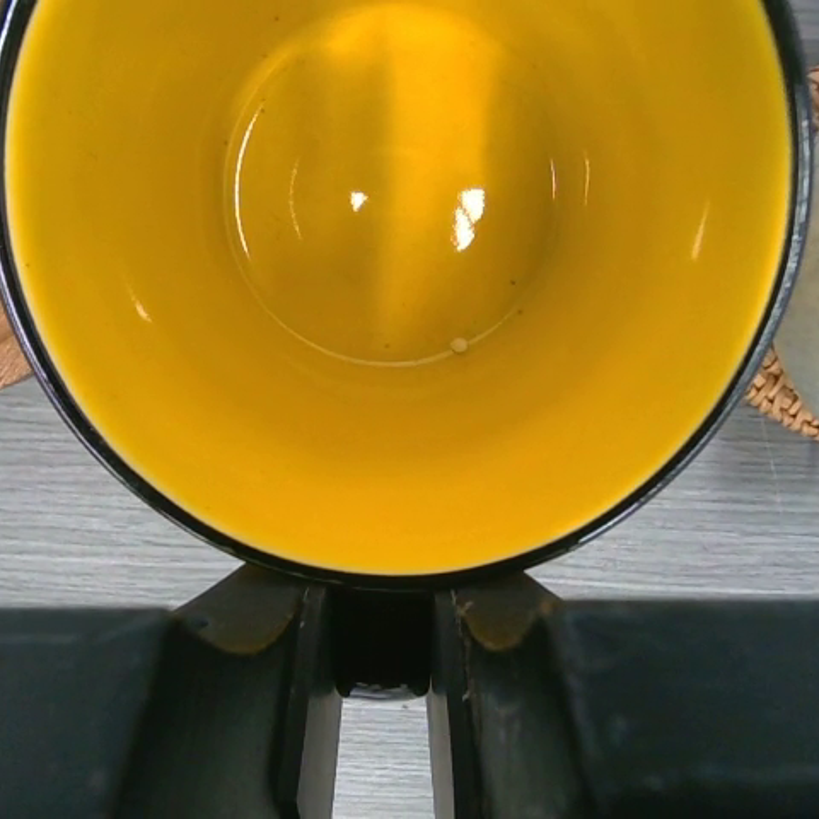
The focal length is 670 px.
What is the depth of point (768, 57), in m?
0.07
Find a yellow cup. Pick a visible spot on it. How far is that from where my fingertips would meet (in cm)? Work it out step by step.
Where the fingertips would meet: pixel (383, 497), depth ≈ 14.9 cm
Yellow cup: pixel (396, 285), depth ≈ 14.7 cm
Ahead = object depth - fingertip depth = 14.7 - 14.9 = -0.2 cm
Right of the fingertips ≈ 0.3 cm
Down from the fingertips ≈ -4.7 cm
Distance = √(ahead² + right² + down²) = √((-0.2)² + 0.3² + (-4.7)²) = 4.7 cm
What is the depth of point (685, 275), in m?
0.09
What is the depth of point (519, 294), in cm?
14.4
